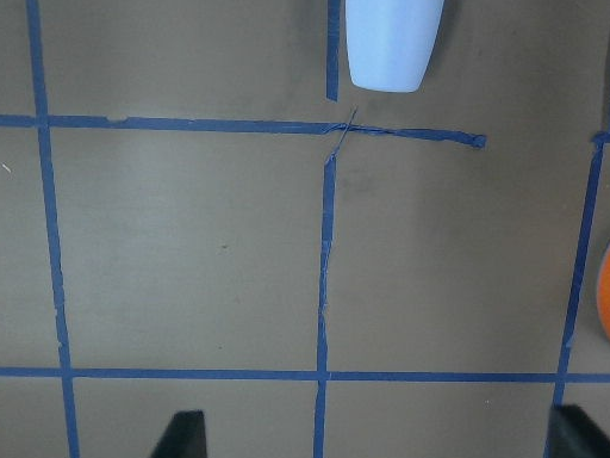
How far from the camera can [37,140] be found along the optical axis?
48.4 centimetres

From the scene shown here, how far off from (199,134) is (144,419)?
0.953 feet

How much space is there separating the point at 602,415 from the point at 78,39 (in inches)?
23.90

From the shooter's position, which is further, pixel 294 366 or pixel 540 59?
pixel 294 366

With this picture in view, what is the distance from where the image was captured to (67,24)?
17.97 inches

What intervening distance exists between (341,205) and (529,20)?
22.1cm

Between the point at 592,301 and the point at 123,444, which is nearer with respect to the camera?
the point at 592,301

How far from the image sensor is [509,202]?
0.492m

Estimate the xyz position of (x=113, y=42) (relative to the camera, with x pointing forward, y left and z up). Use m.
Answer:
(0.460, 0.157, 0.153)

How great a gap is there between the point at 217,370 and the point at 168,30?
1.029 ft

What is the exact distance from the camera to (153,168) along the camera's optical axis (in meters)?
0.489

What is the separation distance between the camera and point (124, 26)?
45.6cm

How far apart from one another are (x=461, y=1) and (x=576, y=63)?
11.2 centimetres

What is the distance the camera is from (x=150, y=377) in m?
0.547

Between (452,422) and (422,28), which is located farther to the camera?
(452,422)

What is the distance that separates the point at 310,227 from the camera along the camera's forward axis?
0.502m

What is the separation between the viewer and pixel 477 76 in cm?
46.2

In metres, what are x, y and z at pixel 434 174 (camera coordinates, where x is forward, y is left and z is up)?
(0.486, -0.115, 0.048)

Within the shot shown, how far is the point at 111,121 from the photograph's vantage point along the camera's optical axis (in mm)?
478

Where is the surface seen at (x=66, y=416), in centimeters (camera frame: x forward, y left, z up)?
(56.1, 23.6, -18.6)

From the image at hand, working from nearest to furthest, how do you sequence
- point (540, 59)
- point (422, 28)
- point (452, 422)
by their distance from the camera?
point (422, 28)
point (540, 59)
point (452, 422)

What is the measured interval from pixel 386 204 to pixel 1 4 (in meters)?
0.358

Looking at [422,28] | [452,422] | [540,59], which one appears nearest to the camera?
[422,28]
